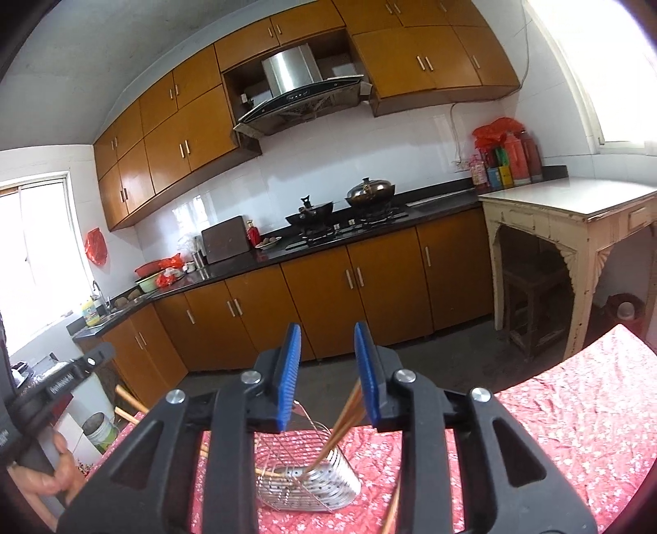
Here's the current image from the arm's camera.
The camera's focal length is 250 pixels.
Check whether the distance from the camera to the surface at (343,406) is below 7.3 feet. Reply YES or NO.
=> YES
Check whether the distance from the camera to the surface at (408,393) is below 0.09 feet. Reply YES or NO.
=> NO
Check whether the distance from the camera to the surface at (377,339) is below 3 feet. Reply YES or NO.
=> NO
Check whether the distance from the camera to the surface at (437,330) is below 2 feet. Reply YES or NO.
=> NO
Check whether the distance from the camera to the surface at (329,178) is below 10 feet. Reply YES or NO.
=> YES
